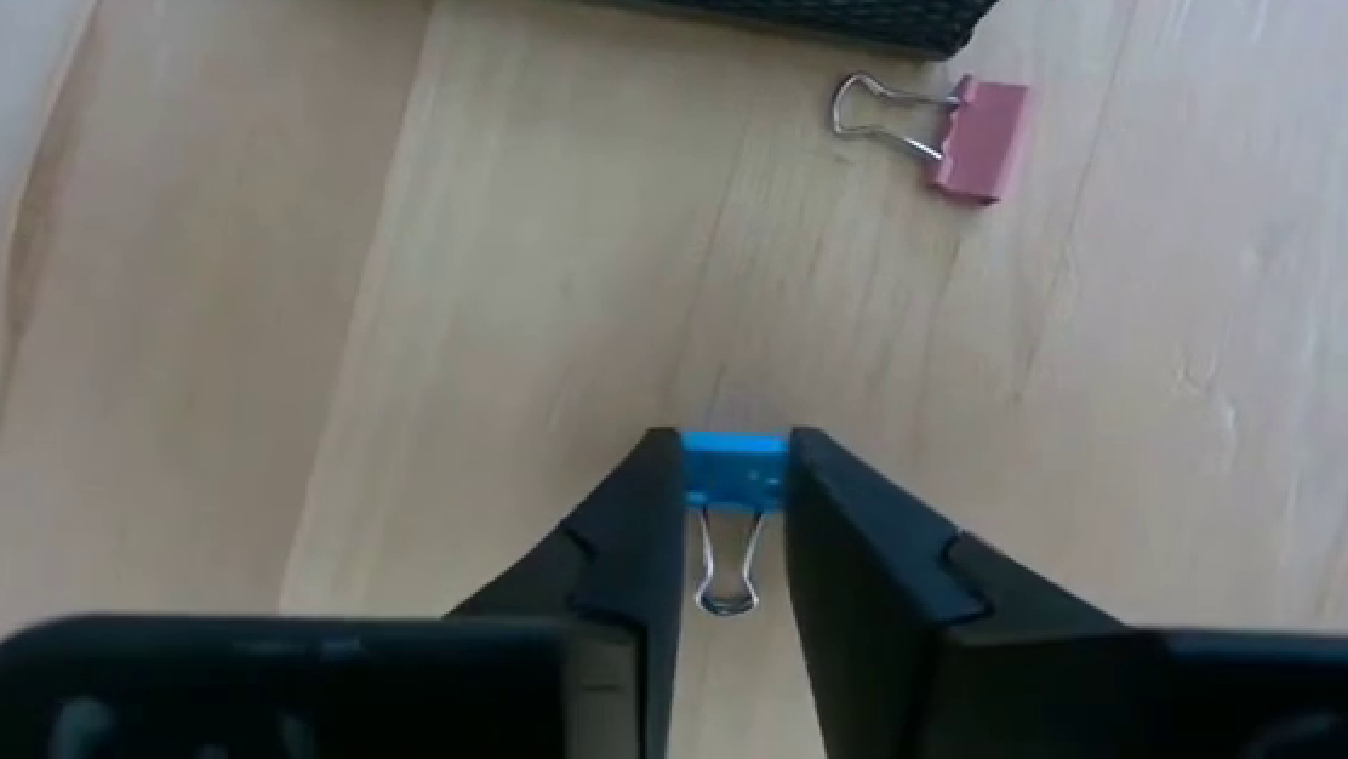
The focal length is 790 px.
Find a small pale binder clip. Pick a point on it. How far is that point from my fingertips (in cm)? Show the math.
Where the fingertips would meet: at (734, 470), depth ≈ 11.0 cm
Small pale binder clip: at (975, 156), depth ≈ 9.9 cm
Ahead = object depth − fingertip depth = 9.9 − 11.0 = -1.1 cm
Right of the fingertips ≈ 3.0 cm
Down from the fingertips ≈ -4.1 cm
Straight-line distance = √(ahead² + right² + down²) = √((-1.1)² + 3.0² + (-4.1)²) = 5.2 cm
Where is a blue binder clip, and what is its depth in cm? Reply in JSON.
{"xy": [733, 461], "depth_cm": 10.0}
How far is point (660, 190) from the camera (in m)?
0.101
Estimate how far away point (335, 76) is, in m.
0.102
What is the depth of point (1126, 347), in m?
0.100
